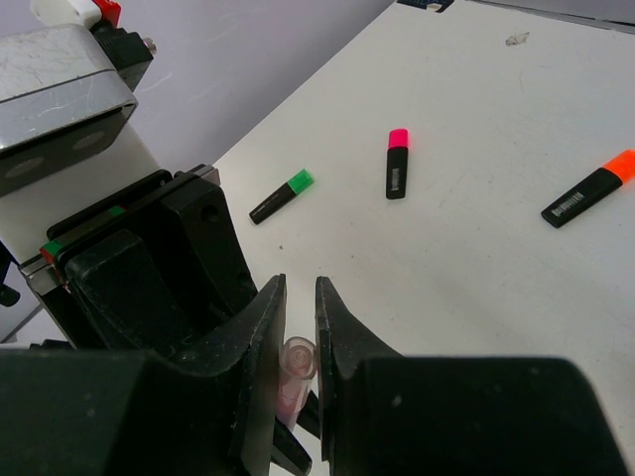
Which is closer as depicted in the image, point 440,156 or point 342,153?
point 440,156

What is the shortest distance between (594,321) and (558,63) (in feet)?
1.063

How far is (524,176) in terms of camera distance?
0.420m

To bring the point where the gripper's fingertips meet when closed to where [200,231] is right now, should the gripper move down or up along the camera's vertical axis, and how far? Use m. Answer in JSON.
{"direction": "up", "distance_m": 0.021}

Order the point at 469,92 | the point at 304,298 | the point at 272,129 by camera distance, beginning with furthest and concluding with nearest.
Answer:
the point at 272,129, the point at 469,92, the point at 304,298

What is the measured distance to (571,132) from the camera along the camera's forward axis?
0.422 m

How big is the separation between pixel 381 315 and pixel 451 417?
0.390 meters

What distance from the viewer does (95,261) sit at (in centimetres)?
11.7

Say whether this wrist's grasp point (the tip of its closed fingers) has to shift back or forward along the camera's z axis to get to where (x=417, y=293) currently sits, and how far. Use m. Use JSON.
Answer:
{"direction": "forward", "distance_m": 0.259}

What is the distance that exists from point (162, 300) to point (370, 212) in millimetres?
371

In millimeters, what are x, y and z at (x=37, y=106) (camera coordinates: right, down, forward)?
(-67, -33, 91)

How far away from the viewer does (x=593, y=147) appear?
0.404 m

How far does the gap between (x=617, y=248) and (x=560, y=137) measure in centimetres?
14.2

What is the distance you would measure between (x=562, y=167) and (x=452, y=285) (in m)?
0.173

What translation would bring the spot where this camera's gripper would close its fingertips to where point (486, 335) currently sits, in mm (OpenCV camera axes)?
(164, 69, 212)

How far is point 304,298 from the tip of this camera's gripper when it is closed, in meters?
0.315

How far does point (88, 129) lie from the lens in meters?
0.106

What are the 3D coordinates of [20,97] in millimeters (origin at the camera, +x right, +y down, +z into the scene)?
(-69, -34, 89)

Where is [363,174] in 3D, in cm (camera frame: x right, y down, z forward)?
(6.0, -9.2, 51.2)

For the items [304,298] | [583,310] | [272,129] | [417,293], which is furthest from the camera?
[272,129]

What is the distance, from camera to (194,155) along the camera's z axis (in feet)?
2.324

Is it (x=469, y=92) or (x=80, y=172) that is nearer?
(x=80, y=172)

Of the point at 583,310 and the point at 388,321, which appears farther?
the point at 388,321

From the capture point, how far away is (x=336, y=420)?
0.055 m

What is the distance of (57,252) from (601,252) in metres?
0.416

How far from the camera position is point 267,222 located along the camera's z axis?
0.540 meters

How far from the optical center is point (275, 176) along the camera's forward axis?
57.9 cm
